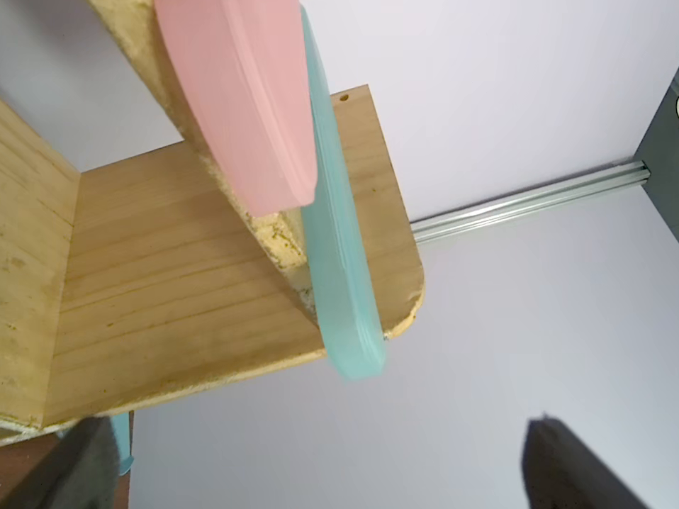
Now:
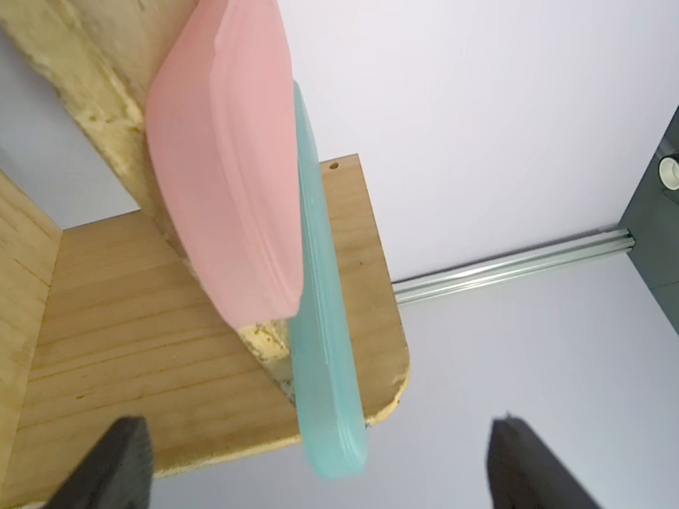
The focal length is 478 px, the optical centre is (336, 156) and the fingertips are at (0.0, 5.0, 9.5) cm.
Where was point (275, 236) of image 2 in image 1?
[286, 115]
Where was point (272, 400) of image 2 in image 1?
[293, 318]
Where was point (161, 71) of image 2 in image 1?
out of view
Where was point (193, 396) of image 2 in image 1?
[216, 319]
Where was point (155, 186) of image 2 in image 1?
[169, 70]
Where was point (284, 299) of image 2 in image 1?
[300, 183]
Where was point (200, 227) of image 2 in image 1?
[215, 111]
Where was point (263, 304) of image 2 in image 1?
[280, 188]
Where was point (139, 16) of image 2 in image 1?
out of view
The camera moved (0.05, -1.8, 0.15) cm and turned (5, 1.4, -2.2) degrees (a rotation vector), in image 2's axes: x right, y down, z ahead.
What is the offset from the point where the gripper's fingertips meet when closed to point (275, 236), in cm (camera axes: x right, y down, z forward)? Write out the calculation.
Match in image 1: (286, 115)
Lens distortion: small, but non-square pixels can throw off triangulation
Estimated depth ≈ 12.5 cm
Right of the camera = (x - centre x) * depth / focal length = (275 - 336) * 12.5 / 478 = -1.6 cm
Down from the camera = (y - centre y) * depth / focal length = (236 - 156) * 12.5 / 478 = 2.1 cm
Offset = (right, down, depth) - fingertips = (-1.6, 2.1, 12.5) - (0.0, 5.0, 9.5) = (-1.6, -2.9, 3.0) cm
Would the fingertips close on that exact spot? no
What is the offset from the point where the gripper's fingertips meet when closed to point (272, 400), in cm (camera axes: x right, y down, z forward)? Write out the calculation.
Match in image 1: (293, 318)
Lens distortion: small, but non-square pixels can throw off triangulation
Estimated depth ≈ 29.8 cm
Right of the camera ≈ -4.0 cm
Down from the camera ≈ 14.1 cm
Offset = (right, down, depth) - fingertips = (-4.0, 14.1, 29.8) - (0.0, 5.0, 9.5) = (-4.0, 9.1, 20.3) cm
Would the fingertips close on that exact spot? no
